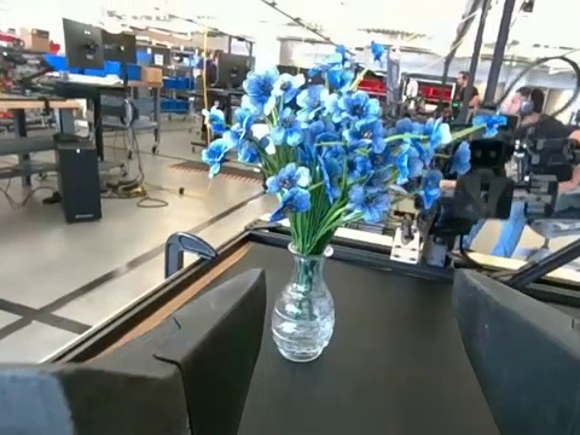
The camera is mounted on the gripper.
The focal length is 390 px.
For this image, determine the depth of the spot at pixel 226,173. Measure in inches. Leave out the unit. 203.2
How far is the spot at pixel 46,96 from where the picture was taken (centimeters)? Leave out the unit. 363.7
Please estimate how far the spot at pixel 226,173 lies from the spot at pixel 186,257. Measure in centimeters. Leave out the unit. 454.9
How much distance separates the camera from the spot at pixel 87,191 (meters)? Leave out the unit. 3.325
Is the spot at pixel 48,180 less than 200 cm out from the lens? no
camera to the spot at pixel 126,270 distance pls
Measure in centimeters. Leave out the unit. 256.6
